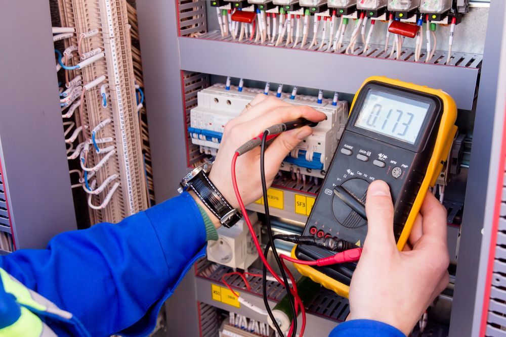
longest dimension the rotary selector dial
1.6 inches
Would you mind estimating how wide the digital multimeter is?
3.1 inches
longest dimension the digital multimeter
7.0 inches
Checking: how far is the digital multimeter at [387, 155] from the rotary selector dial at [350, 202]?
1.9 inches
